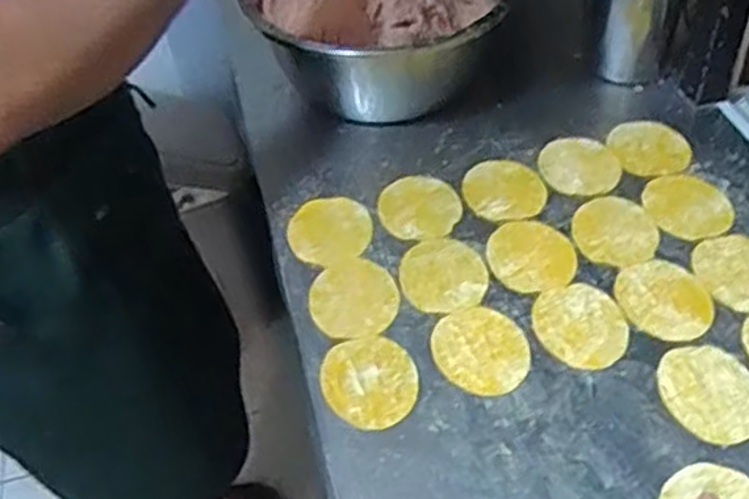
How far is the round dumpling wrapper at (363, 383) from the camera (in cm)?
63.2
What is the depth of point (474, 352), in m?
0.648
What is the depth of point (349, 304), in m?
0.691
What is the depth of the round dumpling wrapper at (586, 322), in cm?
66.7
